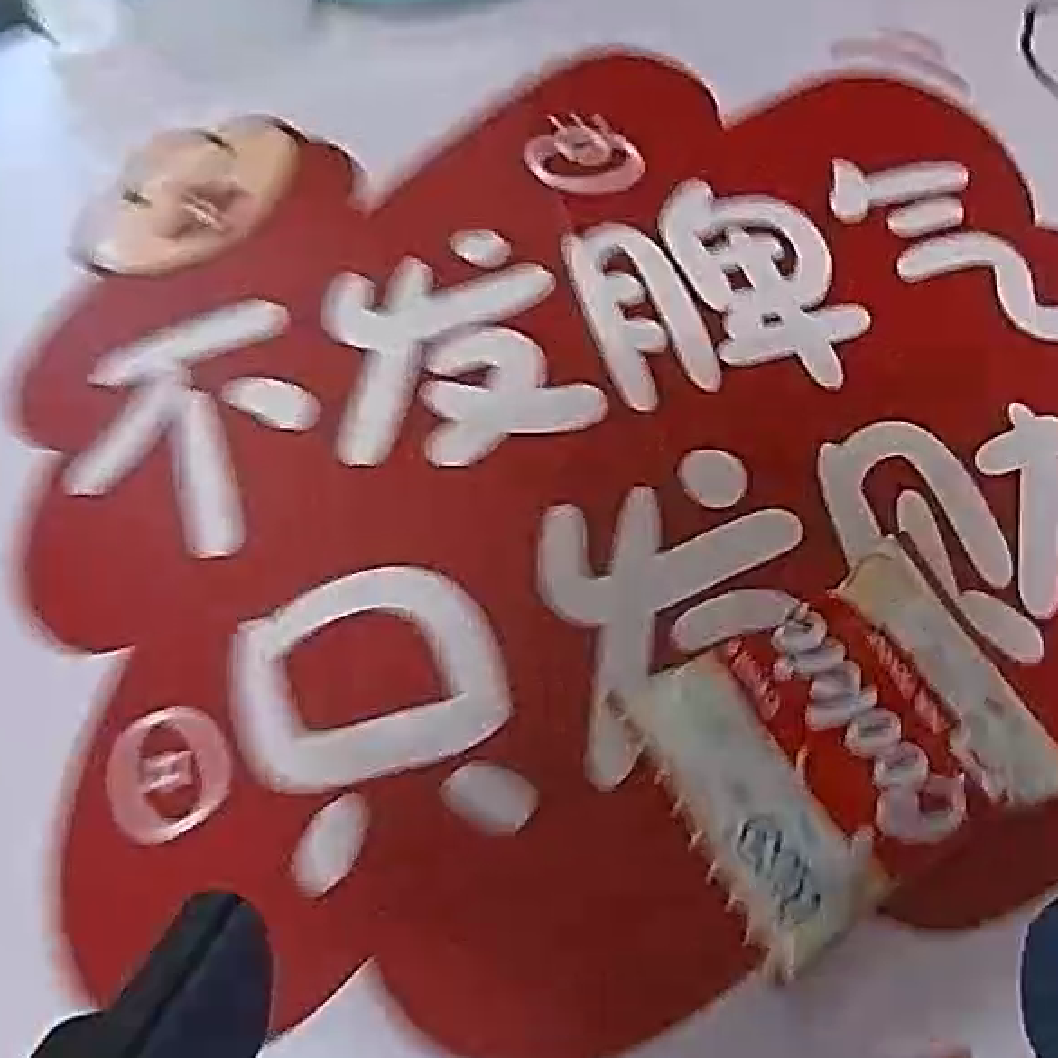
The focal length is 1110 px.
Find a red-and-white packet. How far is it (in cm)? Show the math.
Pixel: (836, 748)
Opposite edges: (764, 631), (923, 870)
Apparent size = sqrt((923 - 764)^2 + (870 - 631)^2) = 287 px
Real size ≈ 5.8 cm
Distance = focal length * real size / apparent size = 1110 * 5.8 / 287 = 22.4 cm
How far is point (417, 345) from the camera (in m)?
0.284
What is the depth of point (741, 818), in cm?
20.9
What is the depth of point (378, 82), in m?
0.342
